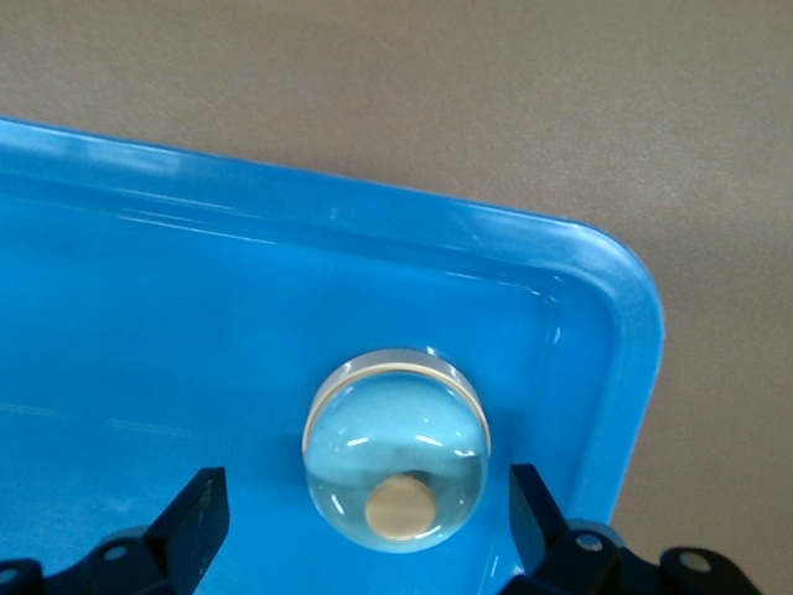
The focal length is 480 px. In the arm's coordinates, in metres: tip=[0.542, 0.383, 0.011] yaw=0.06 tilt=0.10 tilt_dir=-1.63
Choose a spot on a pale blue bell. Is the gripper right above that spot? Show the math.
Pale blue bell: pixel (397, 453)
Spot straight below the gripper: (367, 474)
Gap right in the image ≈ 0.010 m
Gap up in the image ≈ 0.022 m
Image right, in the arm's axes = (cos(yaw), sin(yaw)) = (cos(0.06), sin(0.06)) = (0.998, 0.060)
Image up, in the arm's axes = (-sin(yaw), cos(yaw)) = (-0.060, 0.998)
Move = gap right * image right + gap up * image up = 0.010 * (0.998, 0.060) + 0.022 * (-0.060, 0.998) = (0.009, 0.023) m
Goal = tip + move = (0.542, 0.383) + (0.009, 0.023) = (0.551, 0.406) m
Distance to move = sqrt(0.009^2 + 0.023^2) = 0.025 m
Lined up (within 0.02 m)? 0.025 >= 0.02, so no
